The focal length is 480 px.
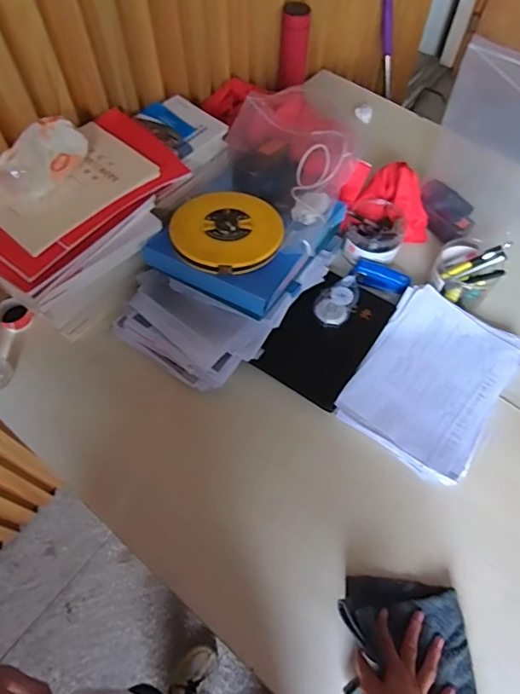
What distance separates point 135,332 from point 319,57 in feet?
3.104

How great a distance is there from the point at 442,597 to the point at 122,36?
1.003m

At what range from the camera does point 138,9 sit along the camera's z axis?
790mm

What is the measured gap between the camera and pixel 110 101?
83.0 cm

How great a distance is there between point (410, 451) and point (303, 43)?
3.082 ft

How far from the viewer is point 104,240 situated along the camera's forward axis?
747 mm

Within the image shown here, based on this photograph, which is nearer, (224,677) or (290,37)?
(290,37)

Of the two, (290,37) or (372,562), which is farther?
(290,37)

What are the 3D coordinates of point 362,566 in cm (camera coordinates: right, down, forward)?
(15.2, 32.4, 70.4)

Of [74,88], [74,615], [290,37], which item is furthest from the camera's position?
[74,615]

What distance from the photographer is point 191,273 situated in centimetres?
76.8

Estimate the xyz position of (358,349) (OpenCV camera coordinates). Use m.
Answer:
(0.178, 0.004, 0.859)

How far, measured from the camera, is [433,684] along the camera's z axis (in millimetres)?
614

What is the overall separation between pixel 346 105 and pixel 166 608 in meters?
1.445

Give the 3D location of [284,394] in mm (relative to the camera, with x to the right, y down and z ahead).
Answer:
(43, 83, 834)

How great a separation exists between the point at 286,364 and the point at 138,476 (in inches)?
12.29

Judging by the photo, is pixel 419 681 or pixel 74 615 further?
pixel 74 615

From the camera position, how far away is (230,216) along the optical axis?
0.806m

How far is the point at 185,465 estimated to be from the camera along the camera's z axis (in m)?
0.795

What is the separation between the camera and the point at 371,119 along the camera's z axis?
3.922 feet

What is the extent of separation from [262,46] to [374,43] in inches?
23.70

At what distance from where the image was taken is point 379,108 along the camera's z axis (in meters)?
1.194

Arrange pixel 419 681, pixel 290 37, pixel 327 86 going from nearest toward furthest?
pixel 419 681 < pixel 290 37 < pixel 327 86
